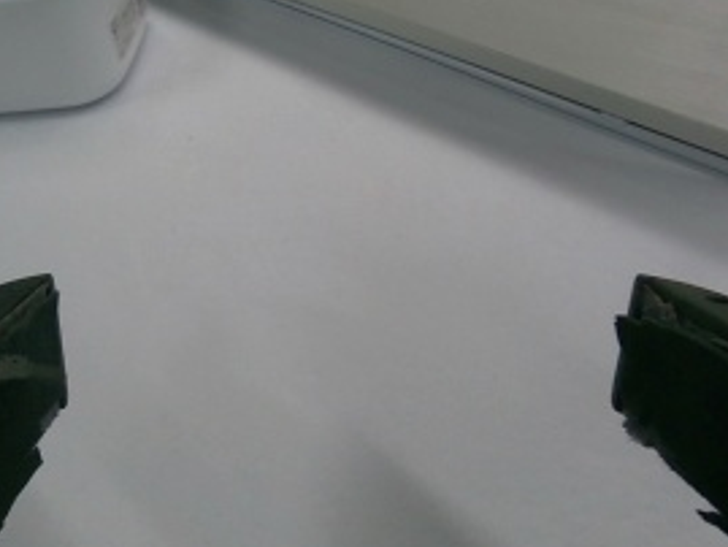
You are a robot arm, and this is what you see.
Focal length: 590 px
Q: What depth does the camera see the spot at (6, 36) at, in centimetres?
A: 21.9 centimetres.
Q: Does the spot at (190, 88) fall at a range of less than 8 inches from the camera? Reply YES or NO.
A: NO.
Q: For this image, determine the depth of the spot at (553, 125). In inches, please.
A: 9.6 inches.
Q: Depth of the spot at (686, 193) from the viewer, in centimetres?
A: 21.9 centimetres.
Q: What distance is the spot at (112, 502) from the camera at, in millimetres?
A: 145 millimetres.
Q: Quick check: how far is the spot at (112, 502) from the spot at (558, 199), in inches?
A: 6.8 inches.
